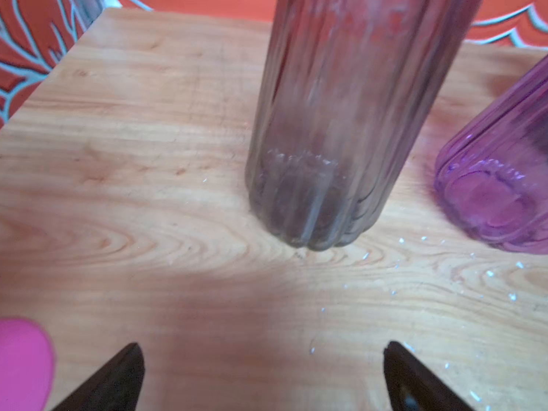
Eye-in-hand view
1. Suppose a radar at the camera lens pinged once. Would the echo off the brown vase near (x=334, y=126) arrive before the echo off the purple vase near (x=530, y=172)?
[1] yes
[2] no
1
2. To shift the view from the purple vase near (x=530, y=172) toward the brown vase near (x=334, y=126), should the camera pan right or left?
[1] left
[2] right
1
3. After rotating this photo by 180 degrees, is the purple vase near (x=530, y=172) to the left or right of the brown vase near (x=334, y=126)?
[1] right
[2] left
2
4. If I tell someone to run a cable straight from the camera to one object, which needs more cable, the brown vase near (x=334, y=126) or the purple vase near (x=530, y=172)?
[1] the purple vase
[2] the brown vase
1
